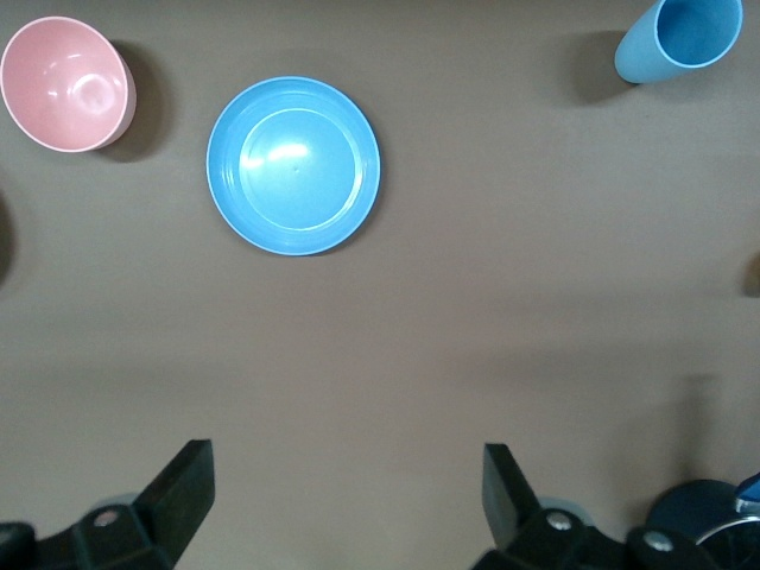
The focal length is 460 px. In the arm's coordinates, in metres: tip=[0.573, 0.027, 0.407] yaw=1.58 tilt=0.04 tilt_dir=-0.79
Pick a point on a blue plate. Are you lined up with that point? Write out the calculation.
Blue plate: at (293, 154)
Where the gripper would land: (381, 286)
Error right in the image: about -0.101 m
Error up in the image: about 0.158 m
Image right, in the arm's axes = (cos(yaw), sin(yaw)) = (cos(1.58), sin(1.58)) = (-0.009, 1.000)
Image up, in the arm's axes = (-sin(yaw), cos(yaw)) = (-1.000, -0.009)
Move = error right * image right + error up * image up = -0.101 * (-0.009, 1.000) + 0.158 * (-1.000, -0.009) = (-0.157, -0.102) m
Target = tip + move = (0.573, 0.027) + (-0.157, -0.102) = (0.416, -0.075) m
Distance to move = sqrt((-0.157)^2 + (-0.102)^2) = 0.187 m
Lined up (within 0.02 m)? 0.187 >= 0.02, so no
